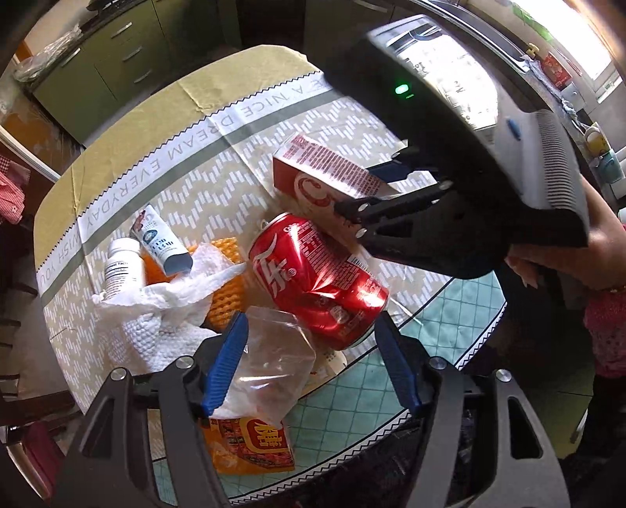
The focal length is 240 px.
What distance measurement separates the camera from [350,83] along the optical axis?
0.066 meters

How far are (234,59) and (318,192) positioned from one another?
335 mm

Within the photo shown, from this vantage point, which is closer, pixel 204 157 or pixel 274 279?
pixel 274 279

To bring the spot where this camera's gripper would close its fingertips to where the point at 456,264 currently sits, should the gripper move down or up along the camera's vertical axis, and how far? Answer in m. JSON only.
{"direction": "up", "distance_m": 0.031}

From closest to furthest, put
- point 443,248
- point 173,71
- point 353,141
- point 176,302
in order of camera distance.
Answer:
point 443,248, point 176,302, point 353,141, point 173,71

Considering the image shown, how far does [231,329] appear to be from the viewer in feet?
0.356

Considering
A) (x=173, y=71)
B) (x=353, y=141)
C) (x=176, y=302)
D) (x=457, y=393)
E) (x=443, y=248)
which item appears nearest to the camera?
(x=457, y=393)

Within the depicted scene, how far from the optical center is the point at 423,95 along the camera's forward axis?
0.055m

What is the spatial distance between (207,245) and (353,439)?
244mm

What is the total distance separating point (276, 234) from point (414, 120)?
0.129 meters

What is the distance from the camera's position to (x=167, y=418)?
50 millimetres

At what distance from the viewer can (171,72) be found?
111.8 centimetres

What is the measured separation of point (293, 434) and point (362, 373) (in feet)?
0.317

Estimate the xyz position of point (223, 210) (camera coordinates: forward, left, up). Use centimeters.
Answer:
(23.9, 9.2, 4.9)

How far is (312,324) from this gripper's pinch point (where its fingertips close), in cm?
4.0

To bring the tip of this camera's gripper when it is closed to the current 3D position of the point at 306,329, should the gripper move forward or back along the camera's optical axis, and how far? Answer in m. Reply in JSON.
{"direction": "forward", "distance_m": 0.033}

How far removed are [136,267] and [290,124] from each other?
0.776 feet

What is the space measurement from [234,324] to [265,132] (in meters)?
0.239

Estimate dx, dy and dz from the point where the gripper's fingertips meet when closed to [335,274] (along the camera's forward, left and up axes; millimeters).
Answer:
(48, -19, 21)

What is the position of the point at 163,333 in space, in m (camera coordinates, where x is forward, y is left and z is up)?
(0.148, 0.110, -0.057)

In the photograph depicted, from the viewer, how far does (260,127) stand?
26.4 centimetres

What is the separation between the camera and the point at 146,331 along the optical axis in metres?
0.134

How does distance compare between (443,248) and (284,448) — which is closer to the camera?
(443,248)

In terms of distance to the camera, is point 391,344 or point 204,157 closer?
point 391,344

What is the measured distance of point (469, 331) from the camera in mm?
227

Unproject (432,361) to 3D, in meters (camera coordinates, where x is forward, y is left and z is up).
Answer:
(0.077, -0.046, -0.040)

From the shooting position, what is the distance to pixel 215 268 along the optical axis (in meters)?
0.194
